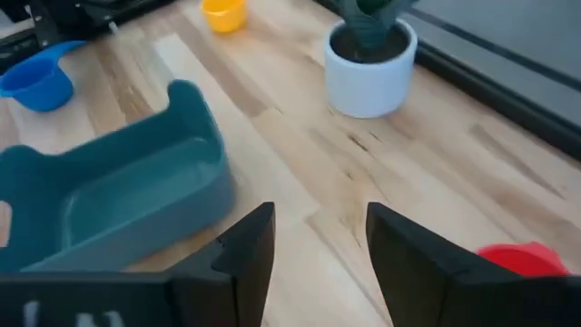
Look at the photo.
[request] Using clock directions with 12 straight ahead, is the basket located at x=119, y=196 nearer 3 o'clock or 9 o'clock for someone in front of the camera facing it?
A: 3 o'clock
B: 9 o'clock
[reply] A
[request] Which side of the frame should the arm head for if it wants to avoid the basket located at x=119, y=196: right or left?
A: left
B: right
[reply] B
